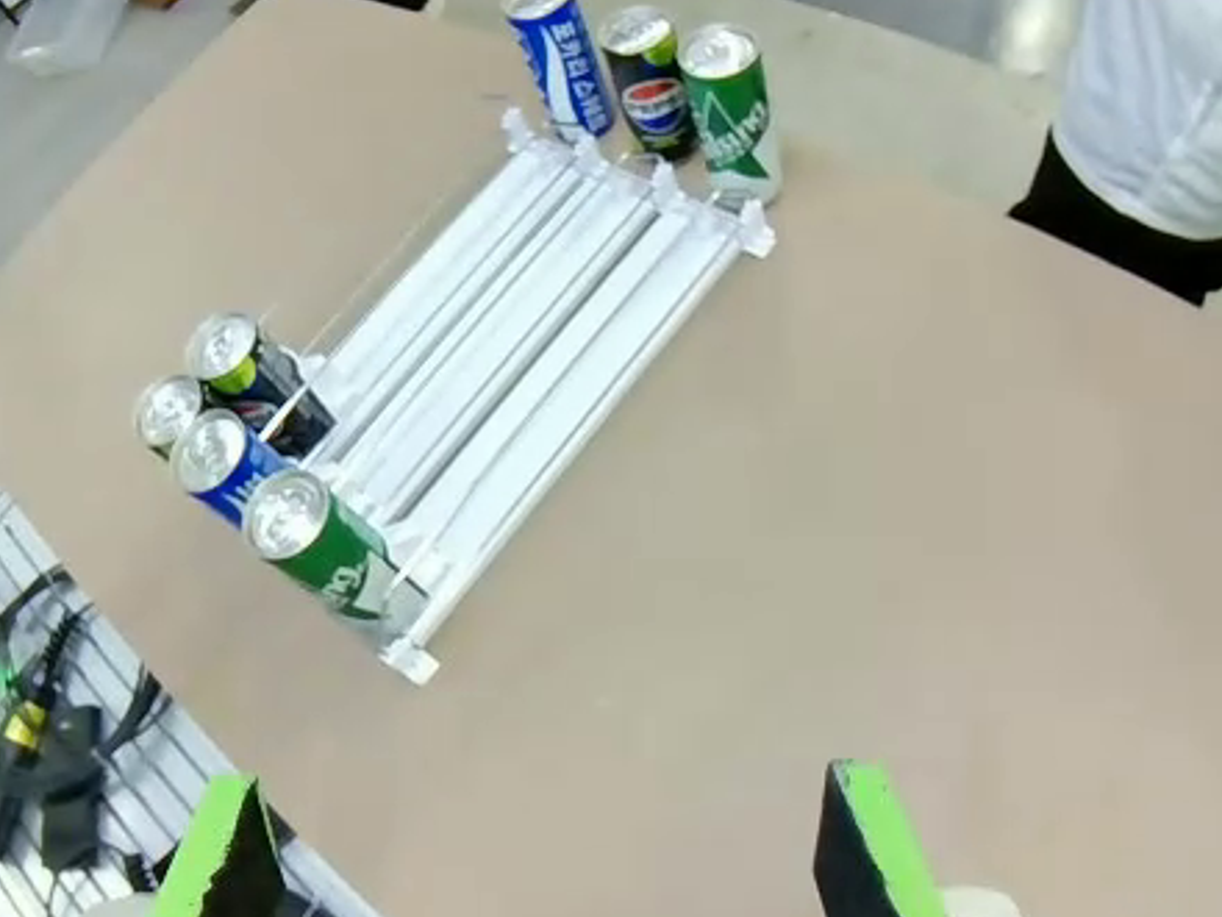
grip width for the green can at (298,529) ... 1.9 inches
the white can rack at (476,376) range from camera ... 27.0 inches
